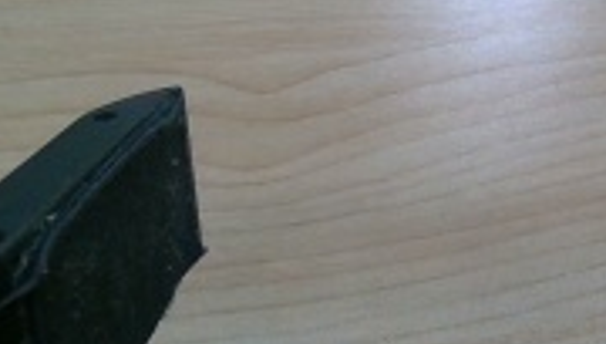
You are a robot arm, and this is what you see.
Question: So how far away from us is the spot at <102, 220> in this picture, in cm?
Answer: 7.8 centimetres

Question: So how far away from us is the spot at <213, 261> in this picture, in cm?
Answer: 15.8 centimetres

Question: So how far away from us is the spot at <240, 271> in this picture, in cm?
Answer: 15.6 centimetres

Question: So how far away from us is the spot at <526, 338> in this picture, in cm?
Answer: 13.7 centimetres

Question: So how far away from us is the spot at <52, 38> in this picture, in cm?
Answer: 21.5 centimetres

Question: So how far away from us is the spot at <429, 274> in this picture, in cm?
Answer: 15.0 centimetres

